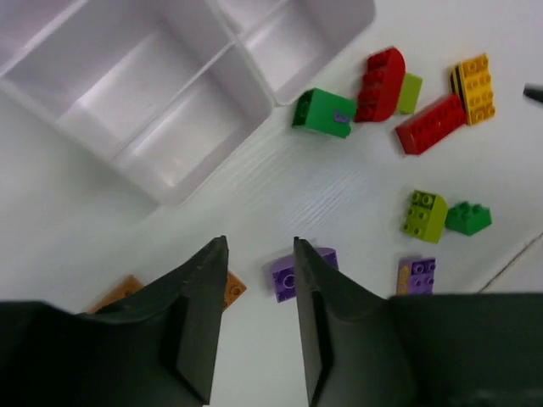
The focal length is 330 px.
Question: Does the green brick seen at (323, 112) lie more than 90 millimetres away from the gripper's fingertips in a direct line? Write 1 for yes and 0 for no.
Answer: 1

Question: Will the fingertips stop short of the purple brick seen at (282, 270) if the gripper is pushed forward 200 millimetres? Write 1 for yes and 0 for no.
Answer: 0

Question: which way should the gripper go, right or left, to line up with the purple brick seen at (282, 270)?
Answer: right

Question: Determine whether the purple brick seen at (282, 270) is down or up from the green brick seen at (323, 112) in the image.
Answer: down

